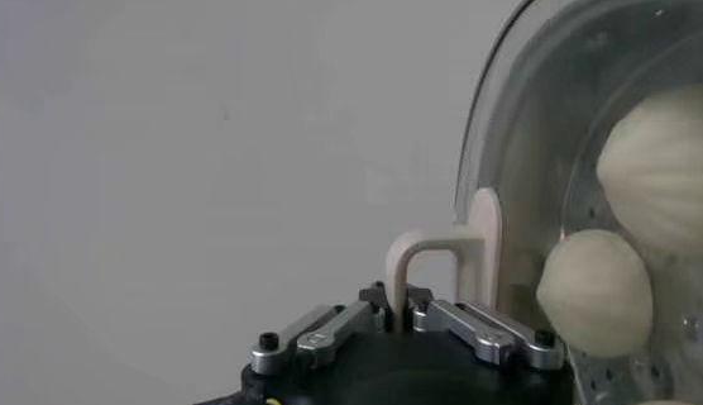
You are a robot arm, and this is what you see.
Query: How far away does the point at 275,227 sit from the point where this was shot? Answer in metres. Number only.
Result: 0.583
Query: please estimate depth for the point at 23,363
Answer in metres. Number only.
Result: 0.640
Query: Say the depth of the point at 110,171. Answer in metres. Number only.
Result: 0.603
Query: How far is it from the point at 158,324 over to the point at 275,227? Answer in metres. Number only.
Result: 0.224
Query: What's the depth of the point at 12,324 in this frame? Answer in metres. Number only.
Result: 0.637
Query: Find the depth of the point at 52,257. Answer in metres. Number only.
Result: 0.622
